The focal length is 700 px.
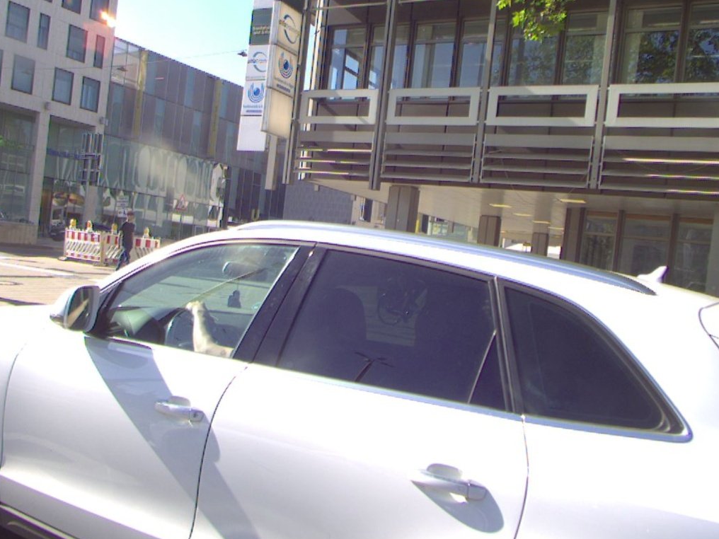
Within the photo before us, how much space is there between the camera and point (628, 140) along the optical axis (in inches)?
558

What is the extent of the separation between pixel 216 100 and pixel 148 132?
9366 millimetres

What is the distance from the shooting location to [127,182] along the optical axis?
209 feet

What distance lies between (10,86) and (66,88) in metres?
4.80

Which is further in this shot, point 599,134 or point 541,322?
point 599,134

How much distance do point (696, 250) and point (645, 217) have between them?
1.37 metres

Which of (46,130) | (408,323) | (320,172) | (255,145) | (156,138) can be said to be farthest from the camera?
(156,138)

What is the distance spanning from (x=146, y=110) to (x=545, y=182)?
56.8 meters

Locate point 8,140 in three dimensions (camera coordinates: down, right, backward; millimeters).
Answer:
(-9167, -25963, -50370)

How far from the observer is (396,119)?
16555mm

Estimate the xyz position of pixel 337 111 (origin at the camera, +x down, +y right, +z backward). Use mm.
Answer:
(-4052, -601, -18557)

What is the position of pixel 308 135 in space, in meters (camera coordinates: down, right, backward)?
(-3.27, -1.31, -17.68)

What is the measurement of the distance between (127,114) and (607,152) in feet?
184

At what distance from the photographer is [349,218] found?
78848 mm

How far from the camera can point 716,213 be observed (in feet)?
56.5

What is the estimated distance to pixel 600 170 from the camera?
14499 mm

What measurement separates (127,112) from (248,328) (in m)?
65.1

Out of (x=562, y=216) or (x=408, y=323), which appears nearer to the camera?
(x=408, y=323)

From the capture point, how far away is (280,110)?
1711 cm

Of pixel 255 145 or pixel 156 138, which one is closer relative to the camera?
pixel 255 145

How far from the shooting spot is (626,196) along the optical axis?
15.3 metres

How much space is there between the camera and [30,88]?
51.4 m

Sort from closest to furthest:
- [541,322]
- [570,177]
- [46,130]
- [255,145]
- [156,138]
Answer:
[541,322]
[570,177]
[255,145]
[46,130]
[156,138]
